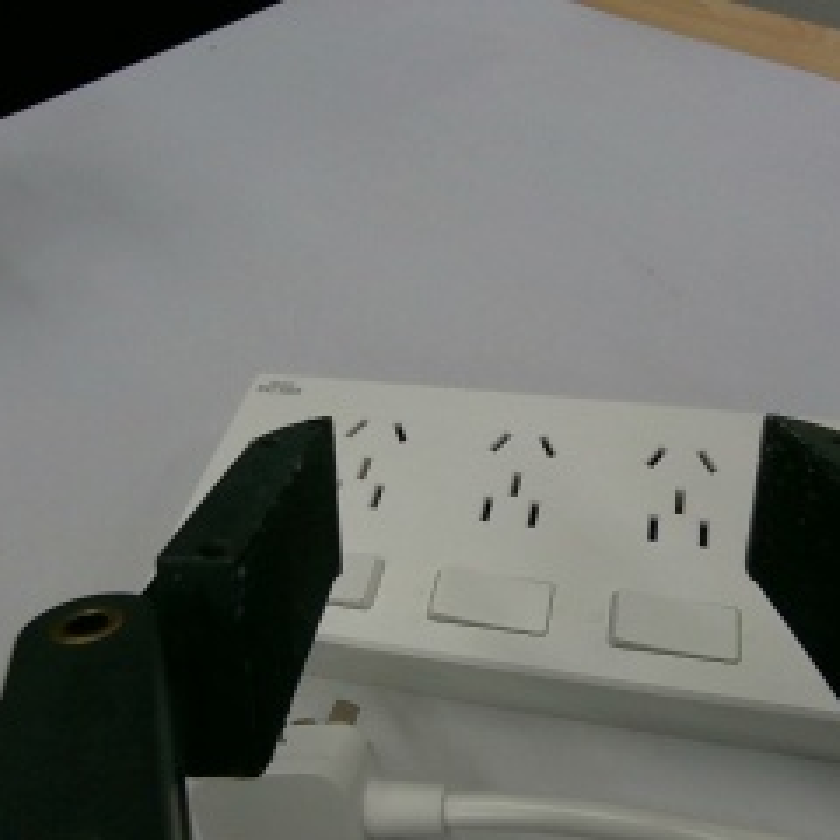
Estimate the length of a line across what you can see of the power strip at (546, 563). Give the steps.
True size: about 8.6 cm
Edges: (524, 706), (572, 402)
Size in pixels = sqrt((572 - 524)^2 + (706 - 402)^2) = 308 px
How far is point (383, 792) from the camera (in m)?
0.157
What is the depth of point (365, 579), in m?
0.192
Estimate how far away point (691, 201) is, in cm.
32.7
